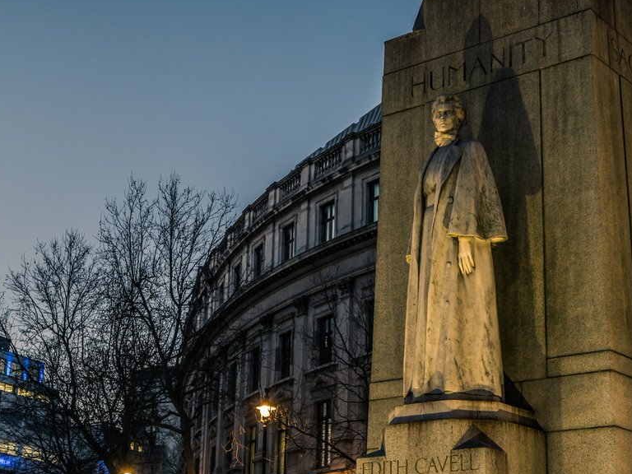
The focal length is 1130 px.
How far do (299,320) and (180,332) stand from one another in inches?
476

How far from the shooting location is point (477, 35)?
36.4 feet

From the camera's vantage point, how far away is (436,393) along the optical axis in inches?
365

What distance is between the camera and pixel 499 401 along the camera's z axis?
29.8ft

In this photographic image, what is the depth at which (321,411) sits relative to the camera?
4846 centimetres

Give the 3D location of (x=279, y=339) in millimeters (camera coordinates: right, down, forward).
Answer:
(-1745, 4885, 54014)

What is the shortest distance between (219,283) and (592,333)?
58378 millimetres

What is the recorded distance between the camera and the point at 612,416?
29.5 feet

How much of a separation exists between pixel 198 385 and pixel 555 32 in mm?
35335

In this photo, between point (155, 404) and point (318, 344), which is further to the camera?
point (318, 344)

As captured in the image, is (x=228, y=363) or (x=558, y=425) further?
(x=228, y=363)

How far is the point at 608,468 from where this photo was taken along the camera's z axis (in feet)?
29.0

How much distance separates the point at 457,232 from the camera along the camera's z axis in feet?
30.7

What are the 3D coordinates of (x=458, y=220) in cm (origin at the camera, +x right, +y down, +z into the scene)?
(119, -13, 941)

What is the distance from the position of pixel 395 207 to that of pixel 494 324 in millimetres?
2172

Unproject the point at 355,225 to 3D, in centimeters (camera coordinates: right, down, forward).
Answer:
(168, -47, 4777)

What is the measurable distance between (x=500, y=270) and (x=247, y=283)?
156 ft

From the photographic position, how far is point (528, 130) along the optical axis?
10.3 m

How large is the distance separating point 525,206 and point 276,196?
46242 millimetres

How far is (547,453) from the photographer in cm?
925

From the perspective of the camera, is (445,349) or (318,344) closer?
(445,349)

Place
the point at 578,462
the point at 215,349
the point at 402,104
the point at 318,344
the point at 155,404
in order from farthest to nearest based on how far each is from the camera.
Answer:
the point at 215,349
the point at 318,344
the point at 155,404
the point at 402,104
the point at 578,462

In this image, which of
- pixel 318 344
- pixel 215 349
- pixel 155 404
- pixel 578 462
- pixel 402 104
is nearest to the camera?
pixel 578 462
